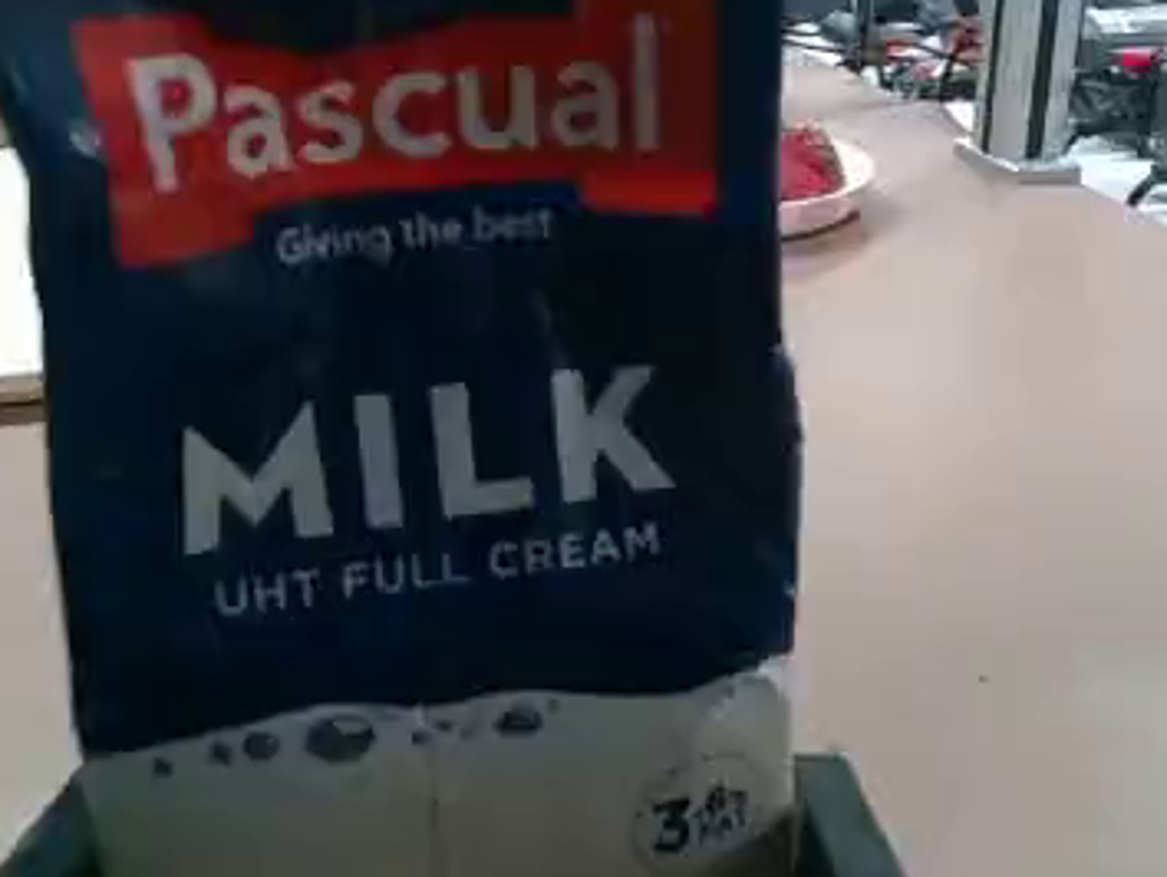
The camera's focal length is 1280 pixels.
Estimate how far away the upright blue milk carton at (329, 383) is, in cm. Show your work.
Actual span: about 6.3 cm
Edge pixels: (47, 392), (788, 369)
Span in pixels = sqrt((788 - 47)^2 + (392 - 369)^2) = 741 px
Depth = focal length * actual span / span in pixels = 1280 * 6.3 / 741 = 10.9 cm
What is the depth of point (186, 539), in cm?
10.9
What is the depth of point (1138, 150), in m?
0.790
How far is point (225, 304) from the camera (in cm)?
10.3
